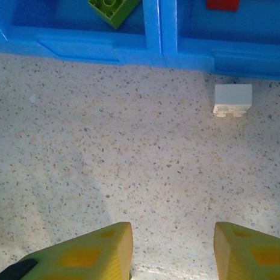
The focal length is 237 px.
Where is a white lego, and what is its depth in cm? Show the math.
Location: (233, 100)
Edge pixels: (214, 100), (252, 100)
Size in pixels = 252 - 214 = 38 px
True size ≈ 3.2 cm
Distance from the camera = focal length * true size / size in pixels = 237 * 3.2 / 38 = 20.0 cm
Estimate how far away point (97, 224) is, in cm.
24.3
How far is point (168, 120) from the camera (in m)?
0.242
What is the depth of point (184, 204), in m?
0.234
